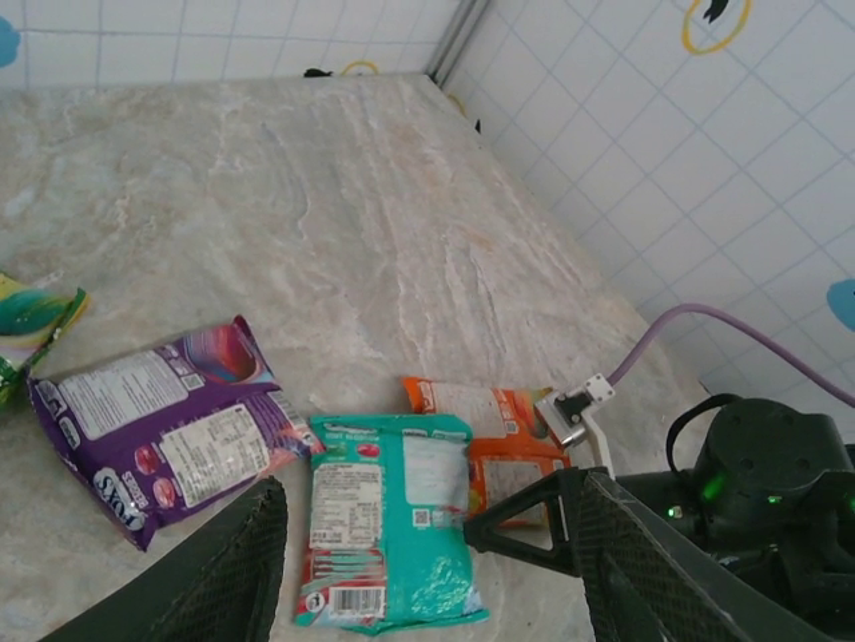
**Question:** Does nudging the purple packet at x=160, y=428 on its left side, as the camera sees it, move it closer or farther, relative to the teal packet at x=388, y=534?
A. farther
B. closer
**Answer:** B

**Question:** Which way, left or right in the camera's view, would the teal packet at x=388, y=534 move if kicked on the side turned away from the purple packet at x=160, y=428?
A. right
B. left
**Answer:** B

**Question:** Treated as a south-up map, would the teal packet at x=388, y=534 lie to the north of the purple packet at x=160, y=428?
A. no
B. yes
**Answer:** B

